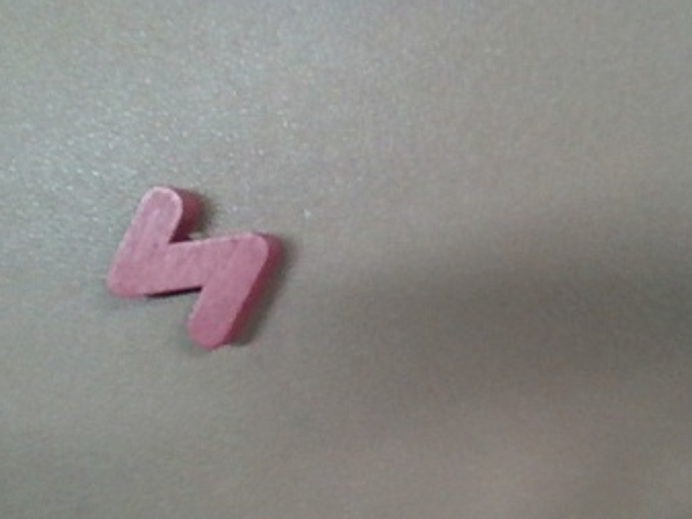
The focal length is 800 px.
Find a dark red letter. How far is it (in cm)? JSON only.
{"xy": [198, 265], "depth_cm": 13.8}
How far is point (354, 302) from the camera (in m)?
0.14
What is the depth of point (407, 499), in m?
0.15
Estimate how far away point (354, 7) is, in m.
0.14
